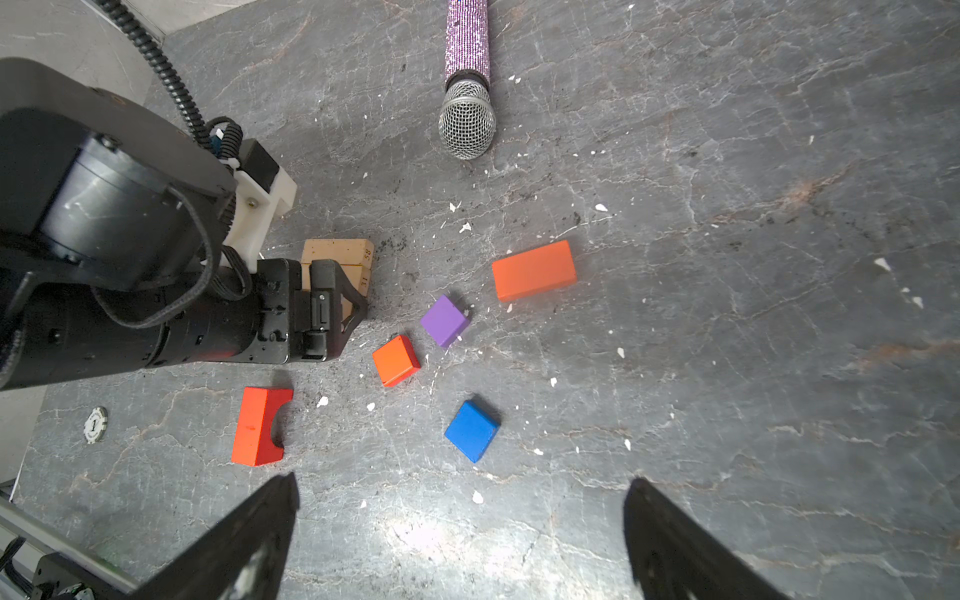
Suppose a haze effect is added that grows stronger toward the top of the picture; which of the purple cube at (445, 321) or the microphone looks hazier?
the microphone
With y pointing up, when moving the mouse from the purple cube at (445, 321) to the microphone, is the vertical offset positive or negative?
positive
